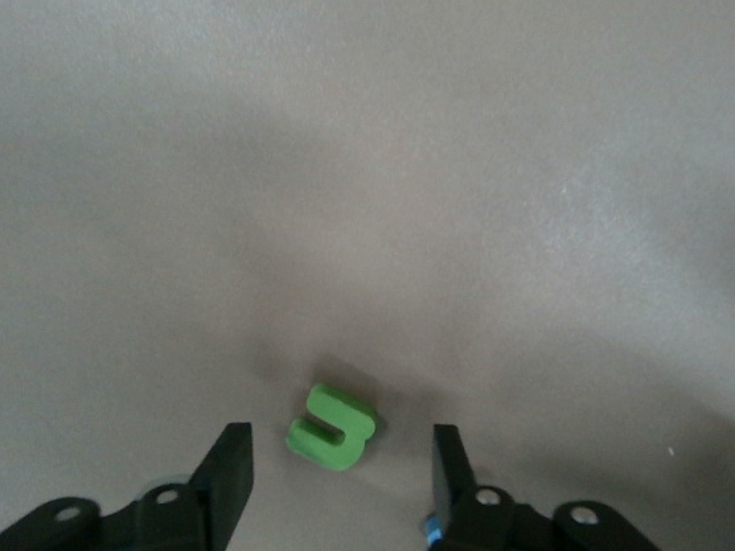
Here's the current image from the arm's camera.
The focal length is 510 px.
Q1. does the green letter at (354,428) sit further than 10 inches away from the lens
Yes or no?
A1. no

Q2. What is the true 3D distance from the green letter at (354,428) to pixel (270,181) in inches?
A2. 3 inches

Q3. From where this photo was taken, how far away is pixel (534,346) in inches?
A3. 6 inches

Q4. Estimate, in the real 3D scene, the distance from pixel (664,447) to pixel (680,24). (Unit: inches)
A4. 5 inches

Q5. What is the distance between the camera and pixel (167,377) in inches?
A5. 7 inches

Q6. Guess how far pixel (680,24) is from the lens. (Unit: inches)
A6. 6 inches

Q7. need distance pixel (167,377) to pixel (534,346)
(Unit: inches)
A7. 5 inches

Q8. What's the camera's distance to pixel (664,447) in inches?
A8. 7 inches

